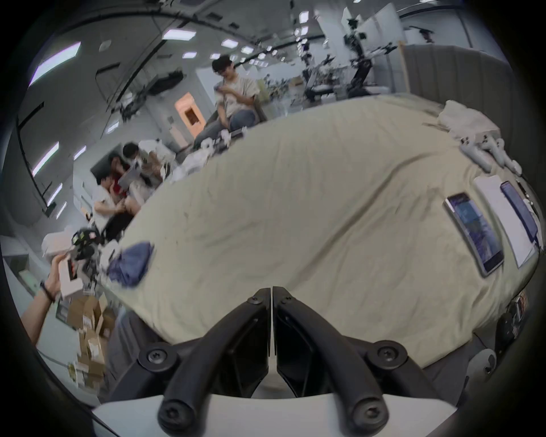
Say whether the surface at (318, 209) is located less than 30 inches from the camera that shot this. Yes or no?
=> yes
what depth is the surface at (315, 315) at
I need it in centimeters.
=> 6.9 centimeters
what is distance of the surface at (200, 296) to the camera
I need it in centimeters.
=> 25.0 centimeters
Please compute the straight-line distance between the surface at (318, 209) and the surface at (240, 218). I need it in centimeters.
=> 17.0 centimeters
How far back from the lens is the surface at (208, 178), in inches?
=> 24.2 inches
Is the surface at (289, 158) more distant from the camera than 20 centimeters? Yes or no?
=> yes
